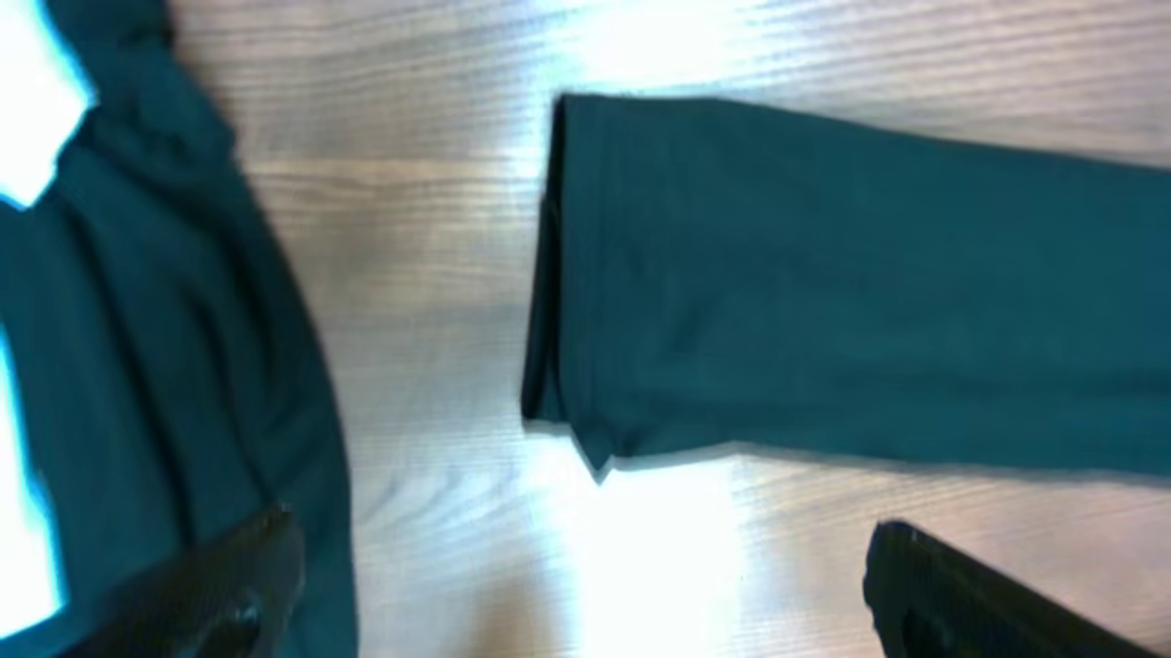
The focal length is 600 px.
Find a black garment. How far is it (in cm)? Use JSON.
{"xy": [831, 286], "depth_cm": 29.1}
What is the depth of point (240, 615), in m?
0.080
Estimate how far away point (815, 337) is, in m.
0.297
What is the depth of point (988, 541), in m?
0.370
